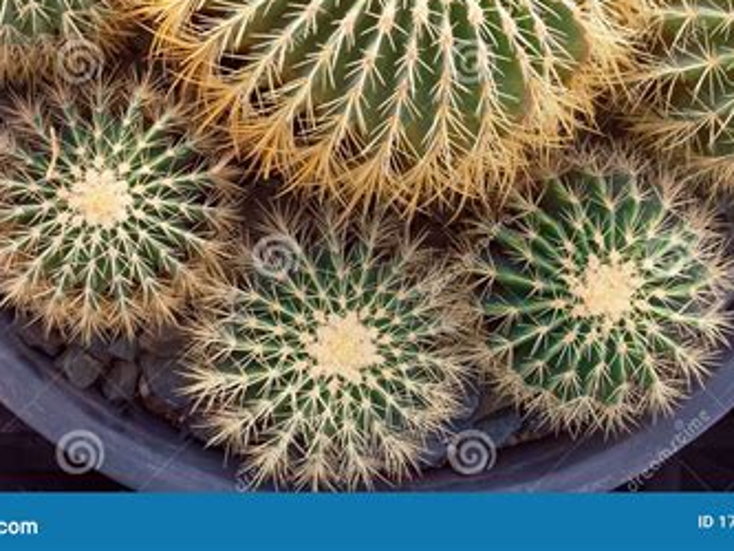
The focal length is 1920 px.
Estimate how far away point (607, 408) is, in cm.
85.8
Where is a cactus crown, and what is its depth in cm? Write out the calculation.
Pixel: (333, 355)
Edge pixels: (241, 452), (428, 254)
Apparent size = sqrt((428 - 241)^2 + (452 - 254)^2) = 272 px
Actual size: about 12.0 cm
Distance from the camera = focal length * actual size / apparent size = 1920 * 12.0 / 272 = 84.7 cm
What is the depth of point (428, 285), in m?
0.86
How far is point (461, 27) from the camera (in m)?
0.75
